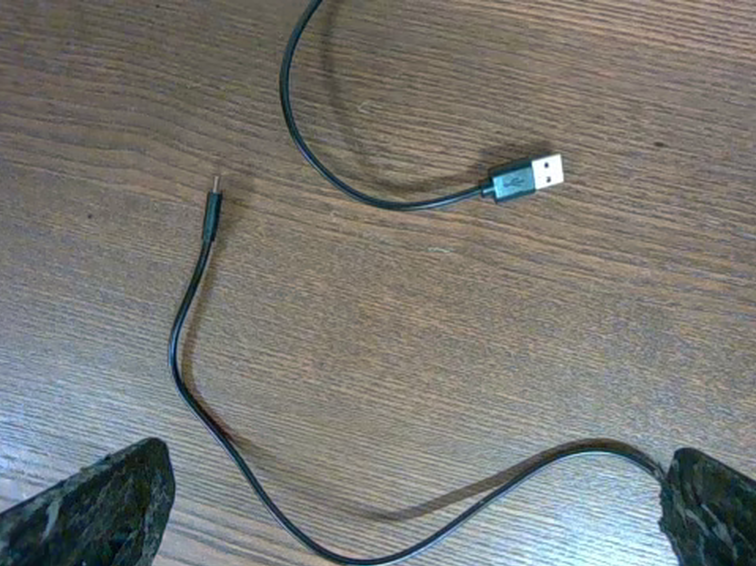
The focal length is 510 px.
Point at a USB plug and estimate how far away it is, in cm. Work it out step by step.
Position in the image: (527, 175)
Endpoints: (483, 189), (561, 167)
Span in the image = sqrt((561 - 483)**2 + (189 - 167)**2) = 81 px
Actual span ~ 3.2 cm
Distance from the camera = focal length * actual span / span in the image = 510 * 3.2 / 81 = 20.1 cm
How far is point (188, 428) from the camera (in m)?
0.23
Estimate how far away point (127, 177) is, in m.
0.23
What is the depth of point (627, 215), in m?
0.21
